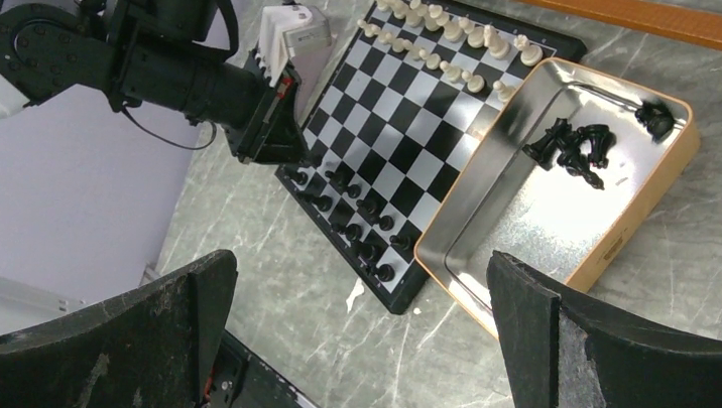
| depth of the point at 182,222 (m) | 0.793 |
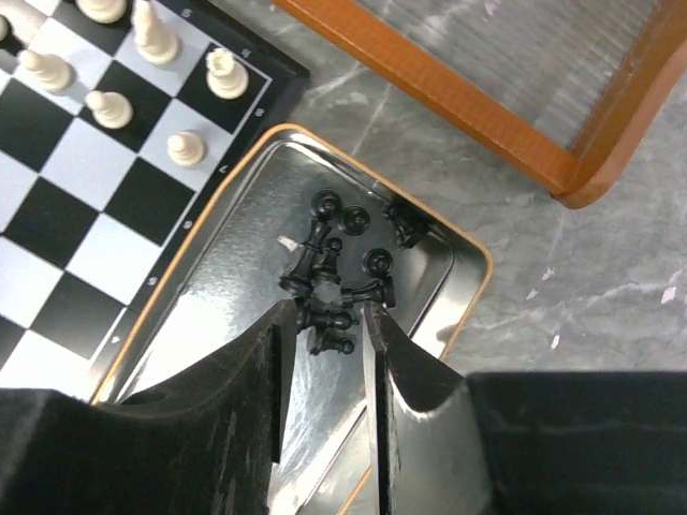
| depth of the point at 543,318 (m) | 0.264 |
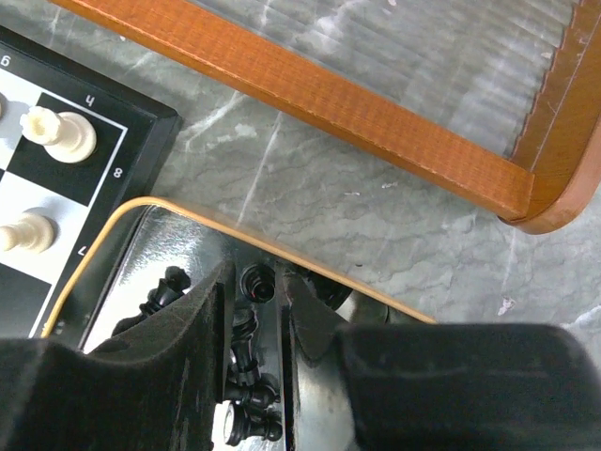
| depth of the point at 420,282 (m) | 0.188 |
